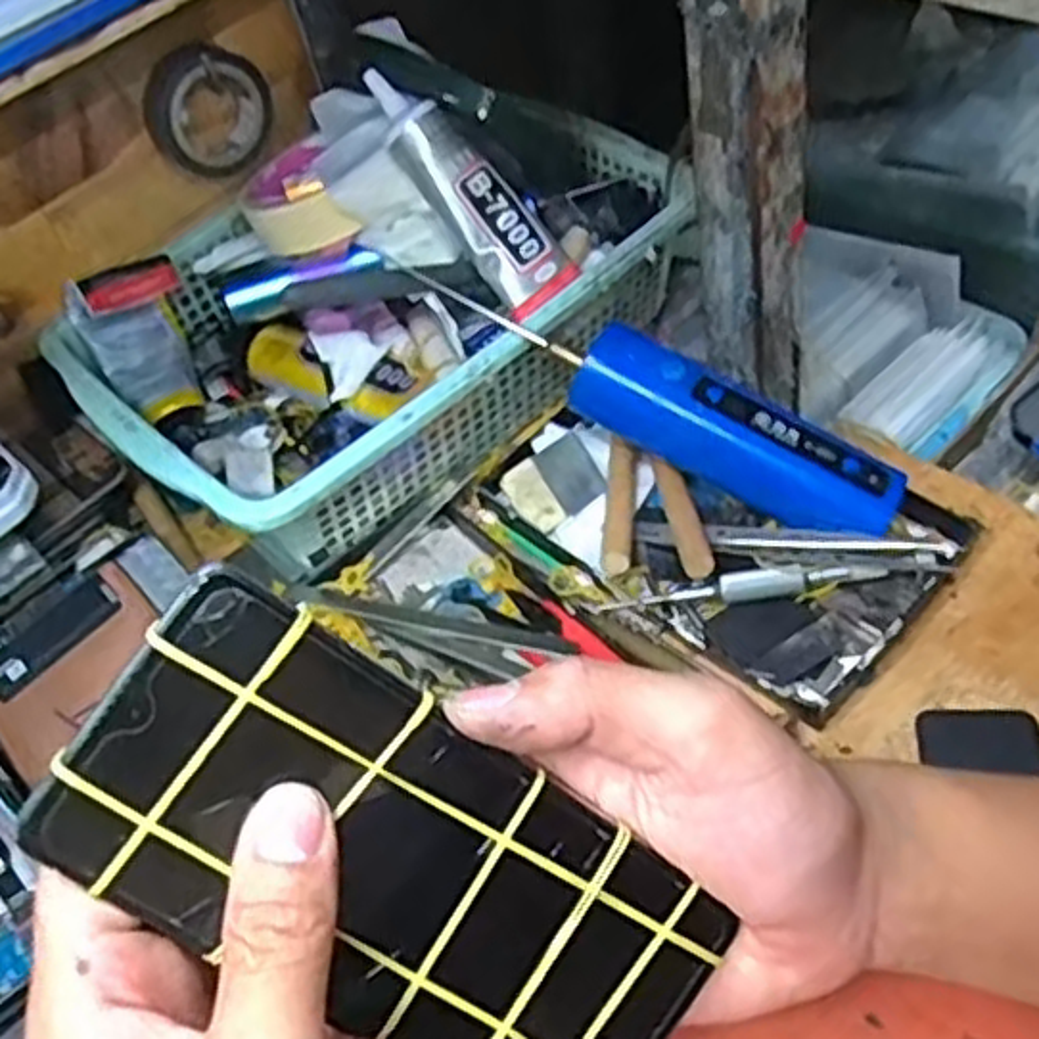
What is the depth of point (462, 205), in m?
0.486
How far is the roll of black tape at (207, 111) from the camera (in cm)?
51.9
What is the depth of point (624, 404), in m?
0.431
